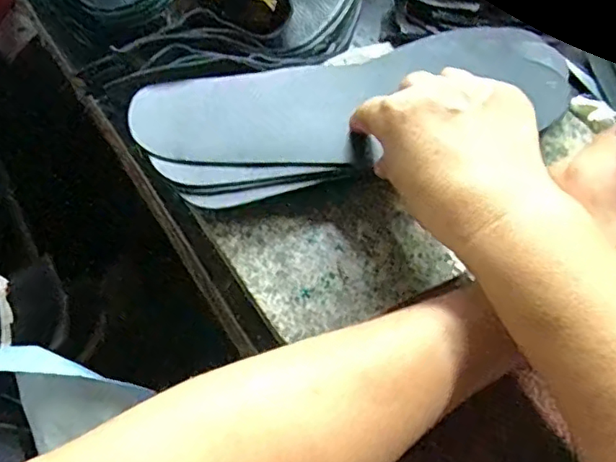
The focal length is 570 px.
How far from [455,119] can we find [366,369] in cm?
12.4

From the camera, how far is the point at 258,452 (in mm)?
218

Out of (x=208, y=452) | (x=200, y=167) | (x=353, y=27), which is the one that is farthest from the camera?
(x=353, y=27)

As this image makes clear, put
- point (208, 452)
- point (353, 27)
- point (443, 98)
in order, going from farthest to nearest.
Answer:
point (353, 27), point (443, 98), point (208, 452)

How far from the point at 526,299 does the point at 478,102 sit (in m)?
0.101

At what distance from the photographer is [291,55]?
0.444 meters

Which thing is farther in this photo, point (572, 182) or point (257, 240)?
point (257, 240)

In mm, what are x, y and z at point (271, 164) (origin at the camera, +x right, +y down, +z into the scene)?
(-23, -42, 364)

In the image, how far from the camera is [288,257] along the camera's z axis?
14.13 inches

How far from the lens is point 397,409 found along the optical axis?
0.239 m

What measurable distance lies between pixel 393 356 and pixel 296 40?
0.295 m

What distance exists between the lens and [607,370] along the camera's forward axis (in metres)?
0.207

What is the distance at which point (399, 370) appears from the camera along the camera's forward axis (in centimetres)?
24.4

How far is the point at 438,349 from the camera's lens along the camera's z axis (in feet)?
0.820

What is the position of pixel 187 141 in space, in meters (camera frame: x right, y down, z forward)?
(-0.077, -0.057, 0.367)

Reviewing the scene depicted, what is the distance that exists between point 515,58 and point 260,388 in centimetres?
31.2

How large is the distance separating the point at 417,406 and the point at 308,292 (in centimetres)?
11.9

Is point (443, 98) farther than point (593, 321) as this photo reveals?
Yes

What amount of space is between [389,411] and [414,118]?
0.444ft

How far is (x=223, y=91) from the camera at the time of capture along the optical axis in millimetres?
391

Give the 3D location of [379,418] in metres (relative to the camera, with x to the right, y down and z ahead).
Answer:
(0.029, 0.077, 0.235)

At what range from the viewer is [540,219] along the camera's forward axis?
0.239 m

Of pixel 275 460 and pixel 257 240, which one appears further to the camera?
pixel 257 240
